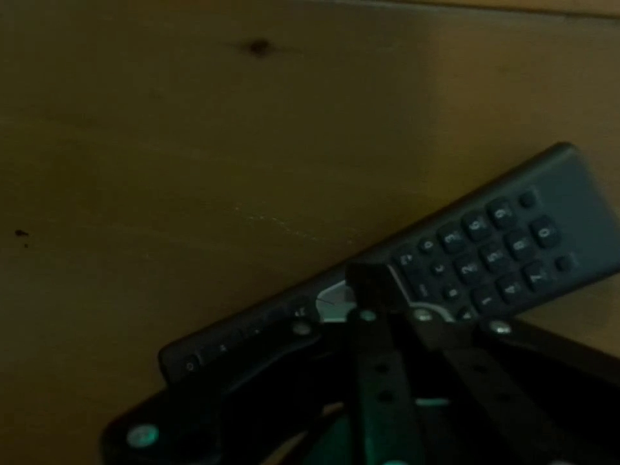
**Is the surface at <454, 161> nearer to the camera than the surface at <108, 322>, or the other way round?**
The surface at <454, 161>

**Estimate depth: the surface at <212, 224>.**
226 millimetres

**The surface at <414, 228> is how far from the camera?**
186 millimetres

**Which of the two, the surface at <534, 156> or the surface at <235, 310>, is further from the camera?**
The surface at <235, 310>

